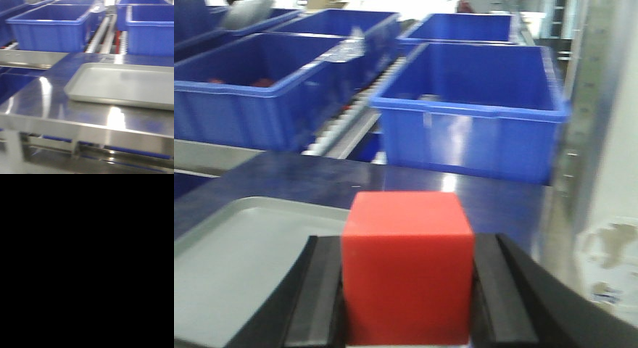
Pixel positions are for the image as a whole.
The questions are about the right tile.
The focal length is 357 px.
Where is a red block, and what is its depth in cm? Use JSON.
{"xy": [407, 247], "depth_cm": 8.8}
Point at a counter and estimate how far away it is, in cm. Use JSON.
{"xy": [478, 196], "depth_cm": 59.7}
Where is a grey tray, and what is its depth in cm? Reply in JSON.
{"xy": [240, 262], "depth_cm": 44.1}
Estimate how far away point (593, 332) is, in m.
0.07
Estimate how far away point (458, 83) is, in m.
1.03
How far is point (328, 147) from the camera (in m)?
0.80
